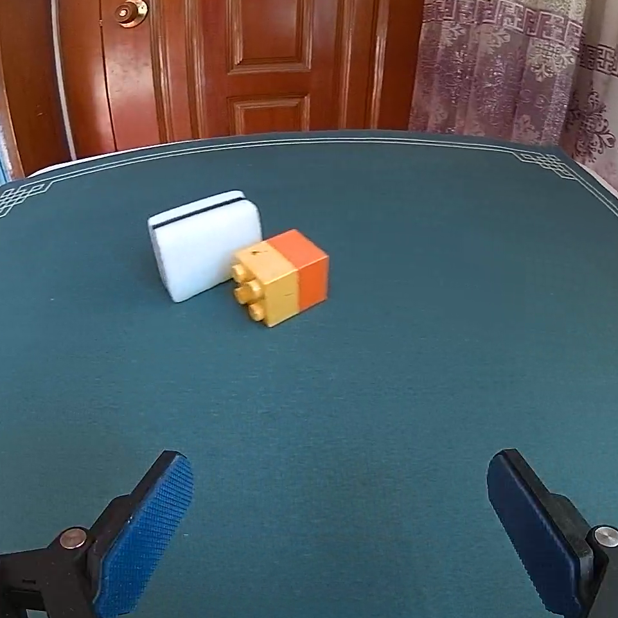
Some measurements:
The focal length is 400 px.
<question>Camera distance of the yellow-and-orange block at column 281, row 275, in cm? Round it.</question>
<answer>19 centimetres</answer>
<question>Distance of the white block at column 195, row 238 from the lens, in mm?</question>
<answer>195 millimetres</answer>
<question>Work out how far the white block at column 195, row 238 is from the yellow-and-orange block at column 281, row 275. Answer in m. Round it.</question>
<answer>0.05 metres</answer>
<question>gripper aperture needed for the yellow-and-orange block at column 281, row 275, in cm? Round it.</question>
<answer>5 centimetres</answer>
